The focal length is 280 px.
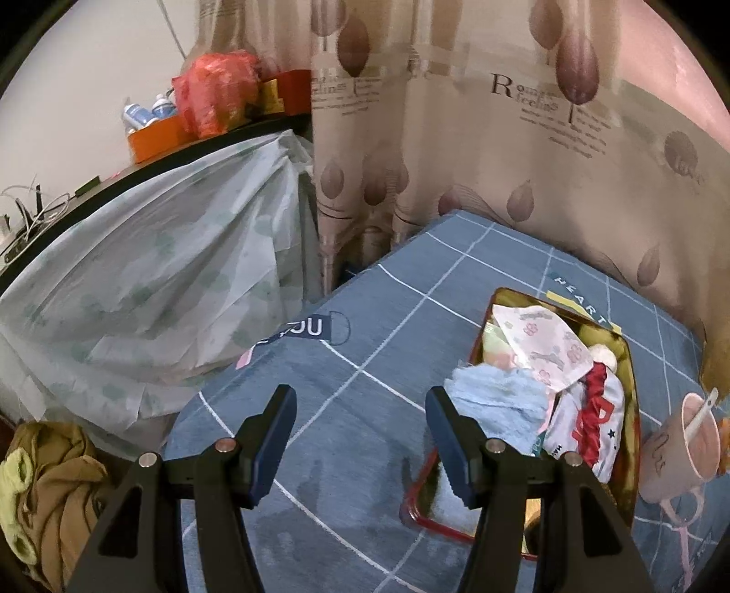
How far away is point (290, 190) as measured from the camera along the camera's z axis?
0.599 metres

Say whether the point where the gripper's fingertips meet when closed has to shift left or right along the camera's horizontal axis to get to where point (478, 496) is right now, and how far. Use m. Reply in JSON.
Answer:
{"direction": "right", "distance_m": 0.033}

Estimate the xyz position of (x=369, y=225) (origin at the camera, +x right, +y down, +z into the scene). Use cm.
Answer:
(2.4, -23.0, 69.6)

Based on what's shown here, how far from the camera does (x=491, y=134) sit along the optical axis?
0.382m

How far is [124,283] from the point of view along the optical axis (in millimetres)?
416

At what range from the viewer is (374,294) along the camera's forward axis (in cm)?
32.0

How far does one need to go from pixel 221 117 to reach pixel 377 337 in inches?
23.57

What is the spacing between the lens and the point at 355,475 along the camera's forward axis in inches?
7.23

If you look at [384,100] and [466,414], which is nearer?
[466,414]

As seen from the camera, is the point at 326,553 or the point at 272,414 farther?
the point at 326,553

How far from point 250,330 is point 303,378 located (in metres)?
0.460

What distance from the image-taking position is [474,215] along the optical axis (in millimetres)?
495

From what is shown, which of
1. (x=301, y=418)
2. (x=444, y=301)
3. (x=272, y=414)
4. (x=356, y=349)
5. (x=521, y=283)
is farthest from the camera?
(x=521, y=283)

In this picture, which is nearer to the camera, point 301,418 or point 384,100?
point 301,418

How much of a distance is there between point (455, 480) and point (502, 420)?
0.087 metres

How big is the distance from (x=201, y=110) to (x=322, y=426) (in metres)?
0.697

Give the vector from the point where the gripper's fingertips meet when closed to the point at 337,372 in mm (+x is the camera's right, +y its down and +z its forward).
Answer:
(-21, 19, 121)

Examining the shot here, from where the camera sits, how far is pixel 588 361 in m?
0.183

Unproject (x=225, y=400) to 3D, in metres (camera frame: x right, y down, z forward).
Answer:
(-0.121, 0.077, 0.222)

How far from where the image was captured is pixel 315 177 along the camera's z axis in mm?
525

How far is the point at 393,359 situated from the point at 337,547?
0.175 meters

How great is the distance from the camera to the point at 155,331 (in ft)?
1.699

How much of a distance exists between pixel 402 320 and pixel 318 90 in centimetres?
43.8

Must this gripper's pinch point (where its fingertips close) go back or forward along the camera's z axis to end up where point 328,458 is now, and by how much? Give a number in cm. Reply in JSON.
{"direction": "forward", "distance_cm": 6.4}

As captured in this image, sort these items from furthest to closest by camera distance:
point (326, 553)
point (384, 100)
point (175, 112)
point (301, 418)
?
point (175, 112)
point (384, 100)
point (301, 418)
point (326, 553)

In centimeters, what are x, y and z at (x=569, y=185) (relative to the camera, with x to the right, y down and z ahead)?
(35.2, -21.7, 33.6)

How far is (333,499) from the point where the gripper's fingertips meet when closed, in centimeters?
10.8
